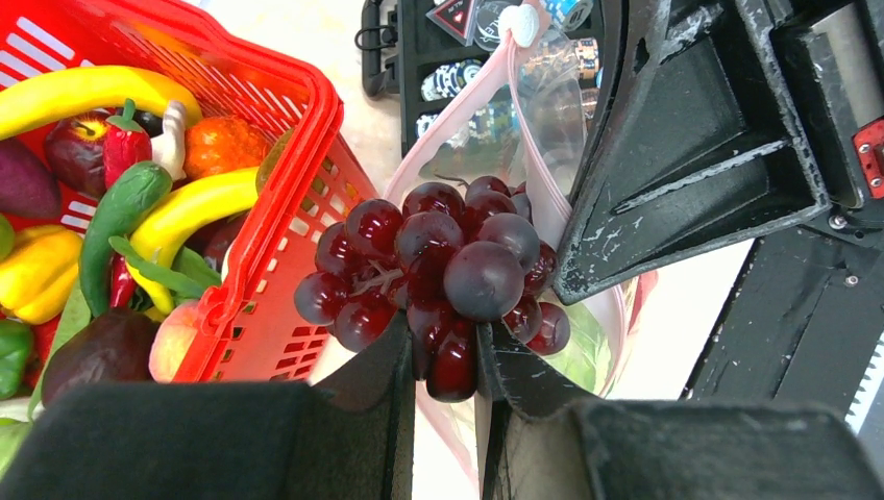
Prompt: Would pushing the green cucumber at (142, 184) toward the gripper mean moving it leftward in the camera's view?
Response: no

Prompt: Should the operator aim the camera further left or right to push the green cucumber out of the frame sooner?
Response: right

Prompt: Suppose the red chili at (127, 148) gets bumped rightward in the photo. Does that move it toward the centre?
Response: yes

